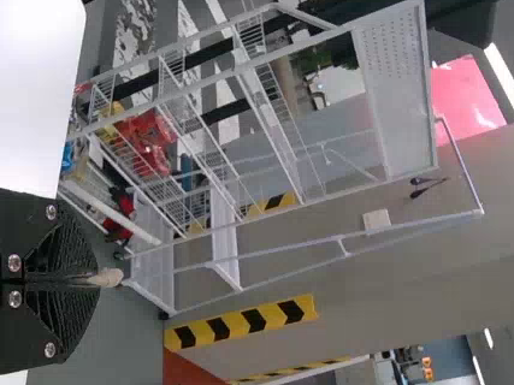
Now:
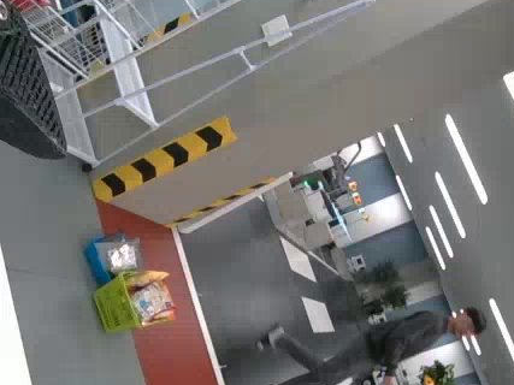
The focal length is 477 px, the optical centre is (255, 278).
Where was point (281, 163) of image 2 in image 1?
[359, 345]
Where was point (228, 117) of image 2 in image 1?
[313, 295]
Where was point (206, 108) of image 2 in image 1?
[293, 283]
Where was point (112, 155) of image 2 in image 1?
[190, 309]
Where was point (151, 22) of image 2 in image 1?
[257, 194]
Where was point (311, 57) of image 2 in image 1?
[409, 253]
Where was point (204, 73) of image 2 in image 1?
[297, 249]
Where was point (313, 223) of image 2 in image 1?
out of view
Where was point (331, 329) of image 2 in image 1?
out of view
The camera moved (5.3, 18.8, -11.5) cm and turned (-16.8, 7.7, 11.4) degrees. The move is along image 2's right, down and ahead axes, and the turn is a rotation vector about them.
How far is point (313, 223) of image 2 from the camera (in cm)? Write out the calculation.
Match in image 1: out of view, so can't triangulate
Estimated depth ≈ 870.9 cm
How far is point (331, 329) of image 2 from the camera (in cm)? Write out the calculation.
Match in image 1: out of view, so can't triangulate
Estimated depth ≈ 812.4 cm
